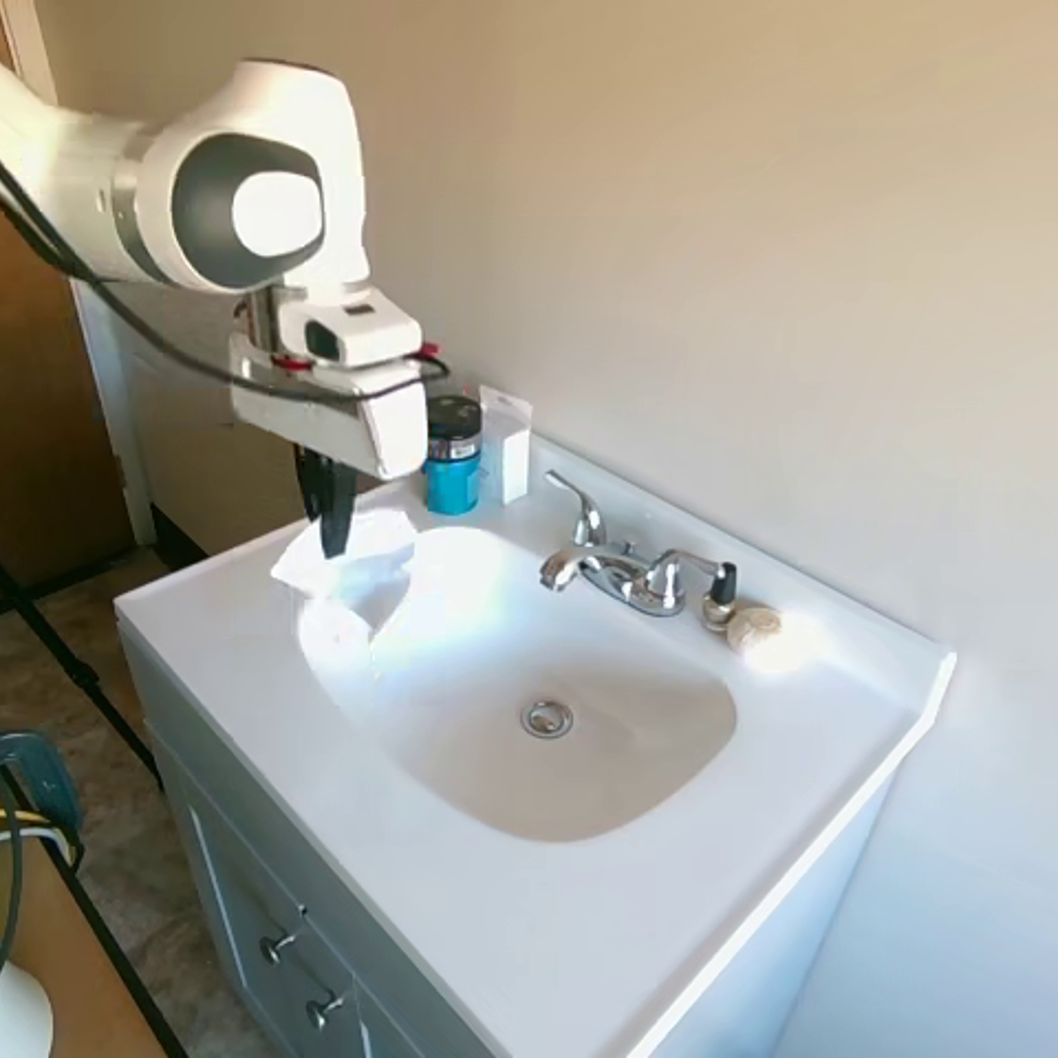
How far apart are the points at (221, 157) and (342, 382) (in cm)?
15.3
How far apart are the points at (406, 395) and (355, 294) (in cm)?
7.8
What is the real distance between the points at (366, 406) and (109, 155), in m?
0.20
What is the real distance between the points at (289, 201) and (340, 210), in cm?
6.2
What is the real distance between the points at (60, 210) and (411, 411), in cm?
23.4
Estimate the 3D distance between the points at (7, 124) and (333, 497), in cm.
30.2
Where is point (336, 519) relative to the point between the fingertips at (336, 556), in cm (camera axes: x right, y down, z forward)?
0.6, -3.0, -3.1
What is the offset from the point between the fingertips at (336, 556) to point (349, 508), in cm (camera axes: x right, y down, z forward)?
1.6, -3.9, -2.6
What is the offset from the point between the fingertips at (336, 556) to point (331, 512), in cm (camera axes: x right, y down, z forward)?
0.4, -3.5, -3.7
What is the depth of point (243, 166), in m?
0.46
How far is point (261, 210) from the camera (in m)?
0.48
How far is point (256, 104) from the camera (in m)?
0.50
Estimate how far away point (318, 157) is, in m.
0.53
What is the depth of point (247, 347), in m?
0.65
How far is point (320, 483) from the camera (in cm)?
65.4
